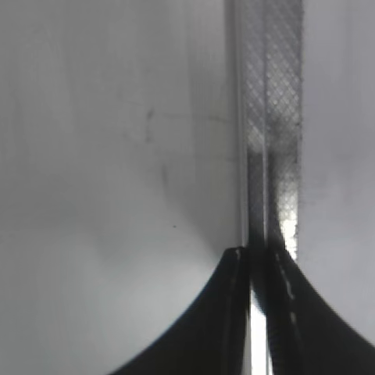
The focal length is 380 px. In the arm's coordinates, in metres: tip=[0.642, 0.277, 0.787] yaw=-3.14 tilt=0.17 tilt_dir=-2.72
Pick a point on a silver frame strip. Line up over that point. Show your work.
Silver frame strip: at (270, 118)
Spot straight below the gripper: (248, 270)
Gap right in the image: about 0.005 m
Gap up in the image: about 0.049 m
Image right, in the arm's axes = (cos(yaw), sin(yaw)) = (cos(-3.14), sin(-3.14)) = (-1.000, -0.002)
Image up, in the arm's axes = (-sin(yaw), cos(yaw)) = (0.002, -1.000)
Move = gap right * image right + gap up * image up = 0.005 * (-1.000, -0.002) + 0.049 * (0.002, -1.000) = (-0.005, -0.049) m
Goal = tip + move = (0.642, 0.277) + (-0.005, -0.049) = (0.637, 0.228) m
Length of the move = sqrt((-0.005)^2 + (-0.049)^2) = 0.049 m
Lined up to begin with (within 0.02 m)? 0.049 >= 0.02, so no
